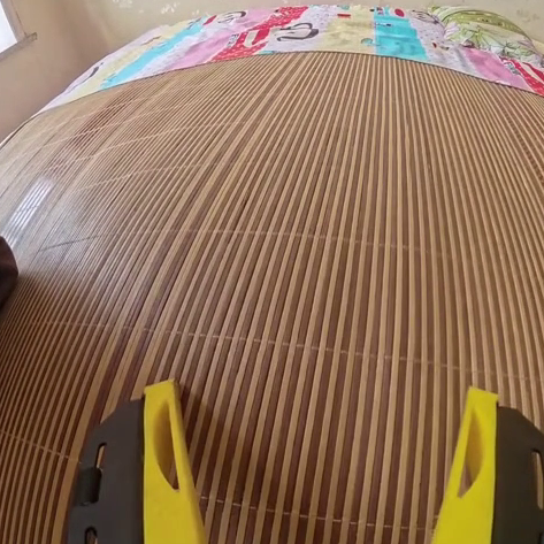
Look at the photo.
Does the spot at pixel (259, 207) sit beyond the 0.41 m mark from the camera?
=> No
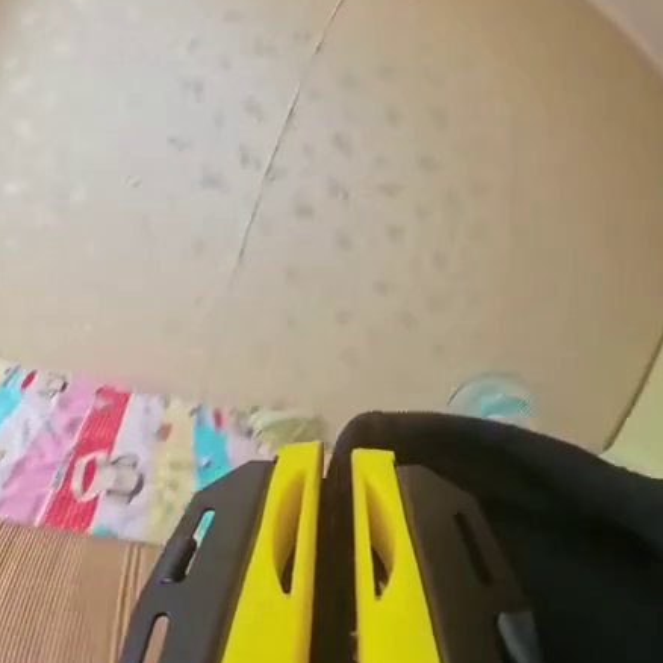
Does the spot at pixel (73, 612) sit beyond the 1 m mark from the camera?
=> No
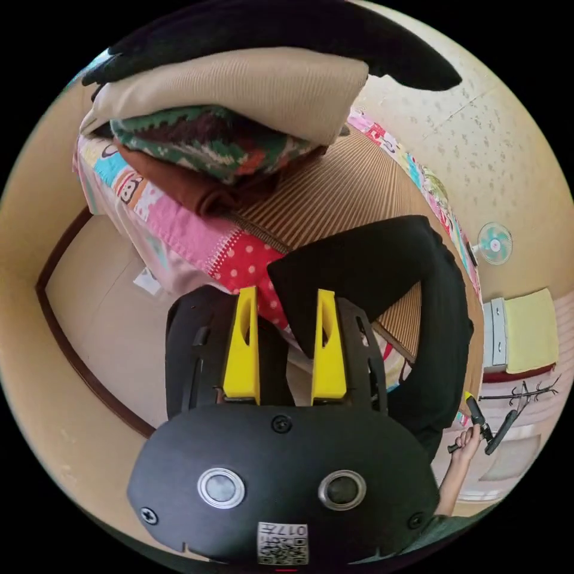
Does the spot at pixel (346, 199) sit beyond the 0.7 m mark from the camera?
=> No
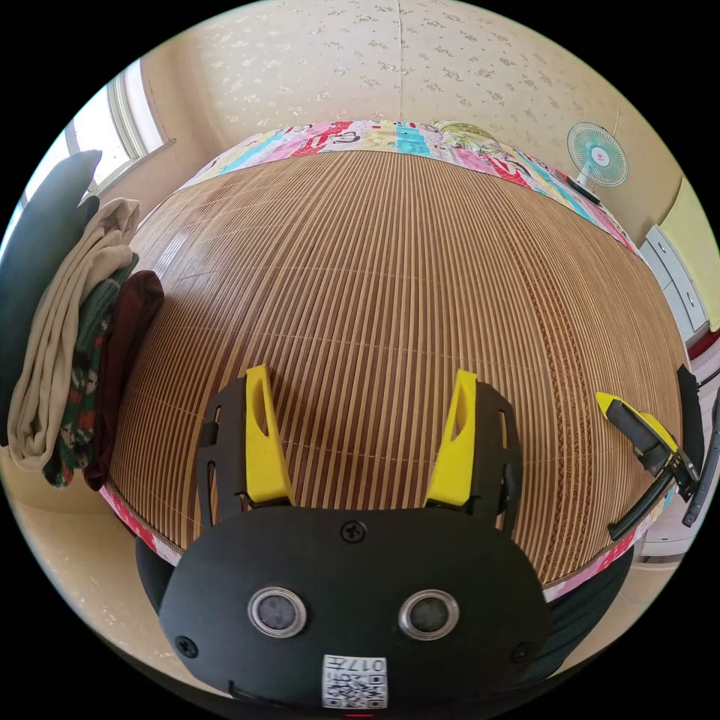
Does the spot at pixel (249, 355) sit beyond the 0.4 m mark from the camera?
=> No
